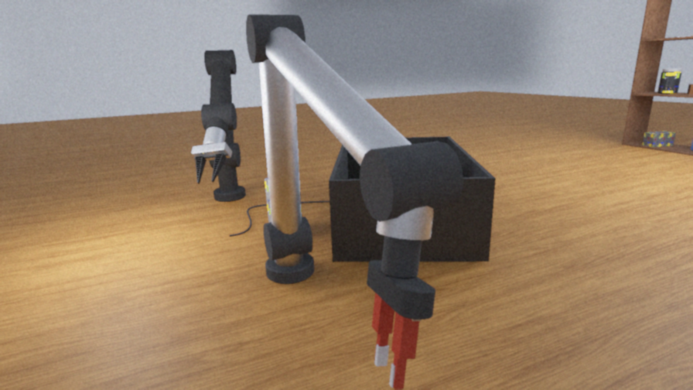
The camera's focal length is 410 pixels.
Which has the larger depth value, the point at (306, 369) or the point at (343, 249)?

The point at (343, 249) sits farther back.

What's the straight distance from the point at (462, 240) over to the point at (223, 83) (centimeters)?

Straight line: 101.7 cm.

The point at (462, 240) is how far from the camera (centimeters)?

The depth is 101.8 cm.

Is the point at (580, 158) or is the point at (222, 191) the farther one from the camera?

The point at (580, 158) is more distant.

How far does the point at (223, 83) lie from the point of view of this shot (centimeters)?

The camera is 148.2 cm from the point at (223, 83).

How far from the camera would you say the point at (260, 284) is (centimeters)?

I'd estimate 96.1 cm.

